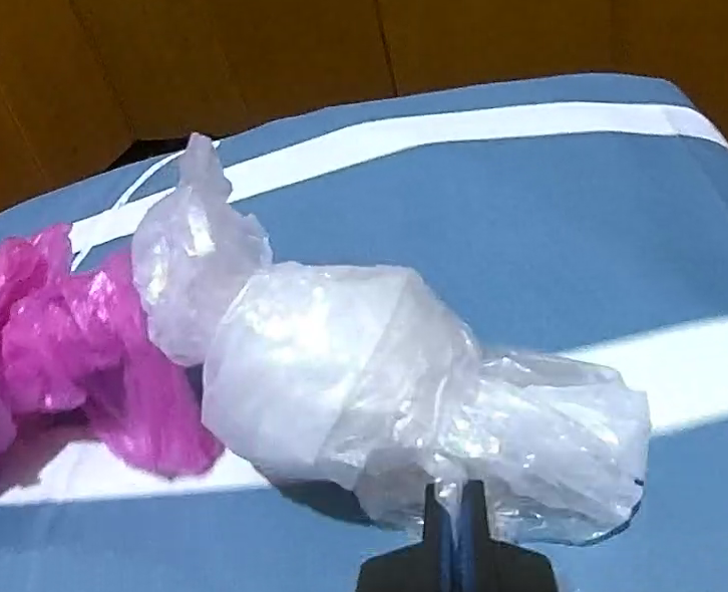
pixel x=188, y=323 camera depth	12.0 centimeters
